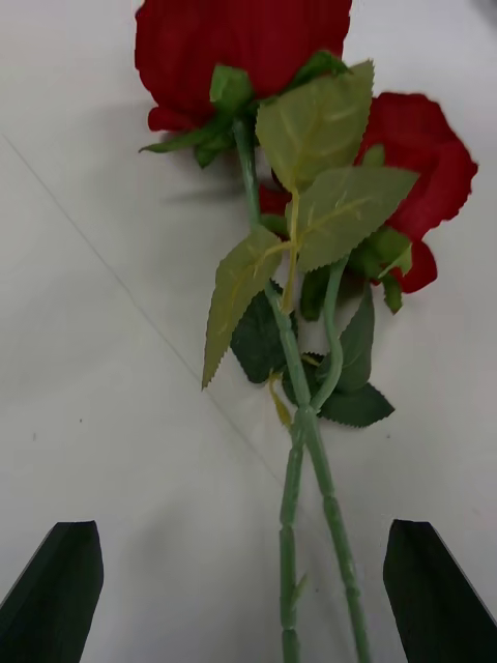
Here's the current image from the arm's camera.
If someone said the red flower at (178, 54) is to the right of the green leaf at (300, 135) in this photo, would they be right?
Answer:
no
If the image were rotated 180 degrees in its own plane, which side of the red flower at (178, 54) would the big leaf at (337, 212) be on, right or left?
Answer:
left
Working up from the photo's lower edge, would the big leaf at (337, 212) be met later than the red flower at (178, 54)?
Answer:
no
